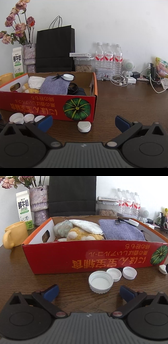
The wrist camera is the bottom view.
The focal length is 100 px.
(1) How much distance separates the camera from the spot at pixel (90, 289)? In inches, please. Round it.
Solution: The spot at pixel (90, 289) sits about 6 inches away.
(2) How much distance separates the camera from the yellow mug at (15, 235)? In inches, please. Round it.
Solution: The yellow mug at (15, 235) sits about 11 inches away.
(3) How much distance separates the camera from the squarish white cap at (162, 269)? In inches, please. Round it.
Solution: The squarish white cap at (162, 269) sits about 7 inches away.
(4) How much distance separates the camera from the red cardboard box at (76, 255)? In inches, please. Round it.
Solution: The red cardboard box at (76, 255) sits about 6 inches away.
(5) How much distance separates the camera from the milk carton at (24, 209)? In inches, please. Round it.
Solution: The milk carton at (24, 209) sits about 15 inches away.
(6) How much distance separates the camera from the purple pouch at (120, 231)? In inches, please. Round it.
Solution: The purple pouch at (120, 231) sits about 8 inches away.
